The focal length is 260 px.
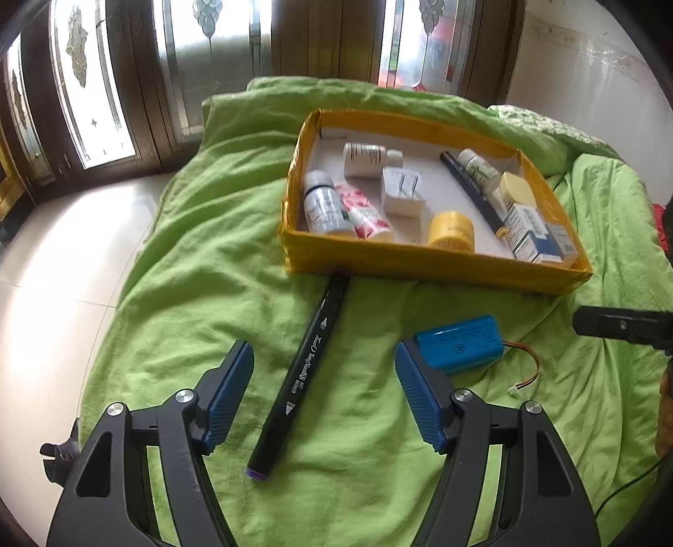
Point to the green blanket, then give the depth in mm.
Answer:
(210, 273), 169 mm

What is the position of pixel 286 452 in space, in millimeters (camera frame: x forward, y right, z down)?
(119, -20, 97)

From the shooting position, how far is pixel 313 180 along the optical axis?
21.0 centimetres

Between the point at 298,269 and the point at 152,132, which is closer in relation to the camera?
the point at 298,269

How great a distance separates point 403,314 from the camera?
0.584ft

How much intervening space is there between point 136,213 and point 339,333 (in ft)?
4.025

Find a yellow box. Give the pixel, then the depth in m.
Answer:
(421, 258), 0.167 m

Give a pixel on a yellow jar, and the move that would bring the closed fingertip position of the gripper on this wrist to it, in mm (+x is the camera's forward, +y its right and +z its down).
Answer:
(451, 229), offset (44, 95, -69)

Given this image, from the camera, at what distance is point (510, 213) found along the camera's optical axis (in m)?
0.213

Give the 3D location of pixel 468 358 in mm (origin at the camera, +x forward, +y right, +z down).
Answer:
(150, 98, 55)

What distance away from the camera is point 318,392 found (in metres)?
0.145

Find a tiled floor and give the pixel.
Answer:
(50, 273)

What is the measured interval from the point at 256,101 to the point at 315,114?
0.279 ft

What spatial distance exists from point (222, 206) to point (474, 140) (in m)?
0.337

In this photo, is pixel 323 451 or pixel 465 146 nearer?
pixel 323 451

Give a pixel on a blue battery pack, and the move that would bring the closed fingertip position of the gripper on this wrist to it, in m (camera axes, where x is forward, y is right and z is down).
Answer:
(460,342), offset (0.026, 0.094, 0.011)

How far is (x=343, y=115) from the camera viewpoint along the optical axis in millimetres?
284

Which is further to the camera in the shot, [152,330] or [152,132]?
[152,132]

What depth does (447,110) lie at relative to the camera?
29.6 centimetres

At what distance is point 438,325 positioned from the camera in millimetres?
175

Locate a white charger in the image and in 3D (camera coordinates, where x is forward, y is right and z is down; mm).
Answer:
[402,192], at (214, 70, -75)

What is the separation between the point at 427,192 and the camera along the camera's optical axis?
25.3 cm

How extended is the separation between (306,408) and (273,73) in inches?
43.12
